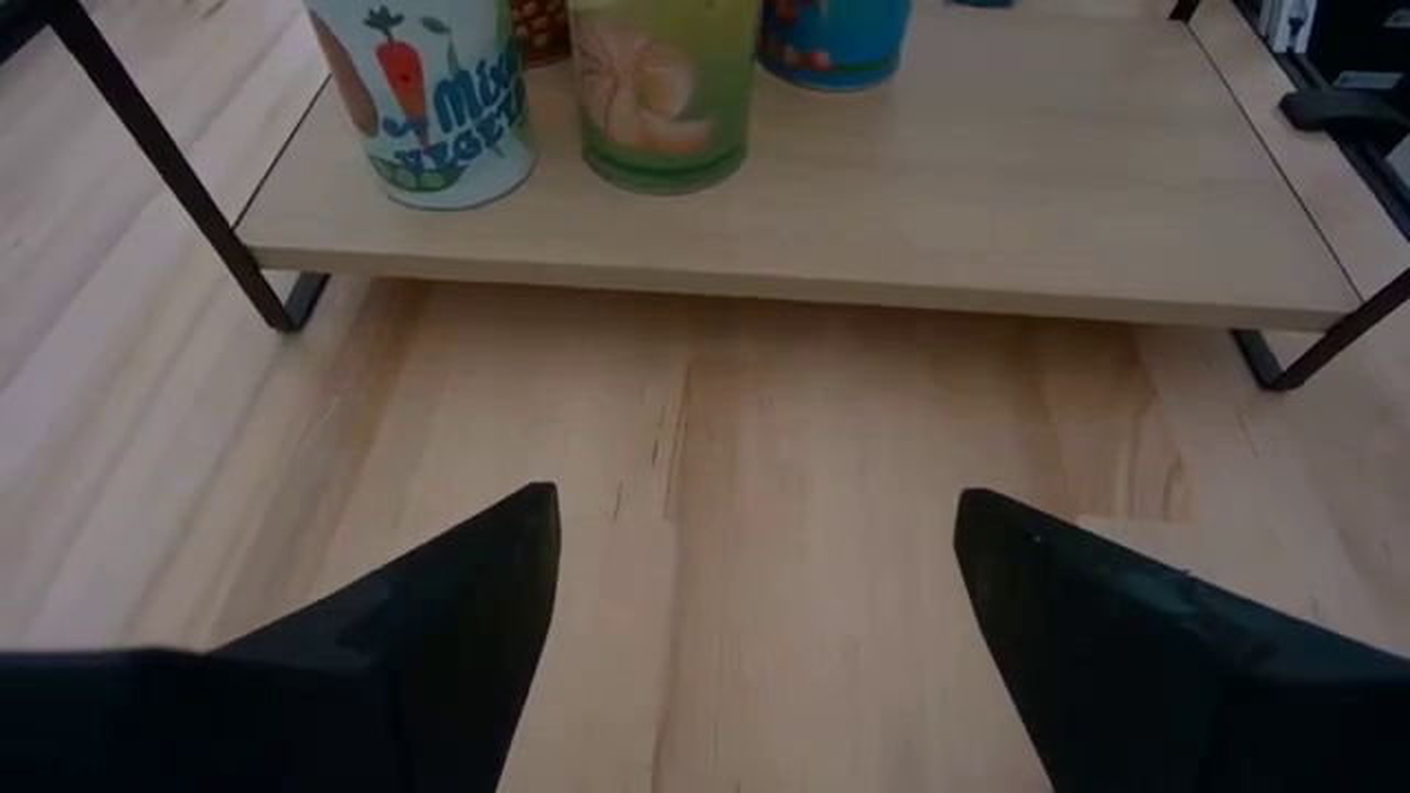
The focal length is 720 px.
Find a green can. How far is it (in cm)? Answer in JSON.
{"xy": [664, 51], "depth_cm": 22.6}
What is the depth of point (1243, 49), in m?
0.434
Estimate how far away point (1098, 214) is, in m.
0.275
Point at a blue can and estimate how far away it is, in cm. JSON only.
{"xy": [829, 40], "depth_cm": 29.7}
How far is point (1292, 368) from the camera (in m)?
0.275
